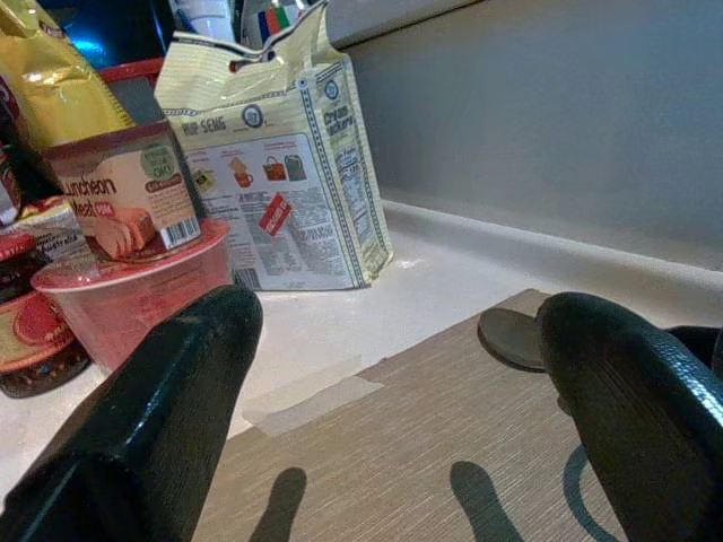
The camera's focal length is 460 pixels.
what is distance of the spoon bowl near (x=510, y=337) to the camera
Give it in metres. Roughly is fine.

0.28 metres

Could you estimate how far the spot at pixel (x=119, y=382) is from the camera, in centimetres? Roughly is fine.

6 centimetres

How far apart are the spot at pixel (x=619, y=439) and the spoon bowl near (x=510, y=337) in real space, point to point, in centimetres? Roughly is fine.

21 centimetres

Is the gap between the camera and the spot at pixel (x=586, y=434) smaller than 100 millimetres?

yep

